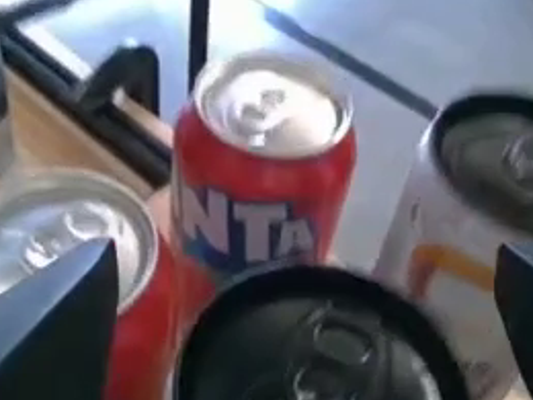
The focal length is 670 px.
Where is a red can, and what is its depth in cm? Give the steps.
Position in the image: (263, 128)
Endpoints: (173, 185), (347, 185)
Apparent span = 347 - 173 = 174 px
Physical span ≈ 6.0 cm
Depth = focal length * physical span / apparent span = 670 * 6.0 / 174 = 23.1 cm
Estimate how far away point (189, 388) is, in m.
0.116
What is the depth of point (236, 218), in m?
0.222
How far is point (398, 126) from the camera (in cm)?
186.2
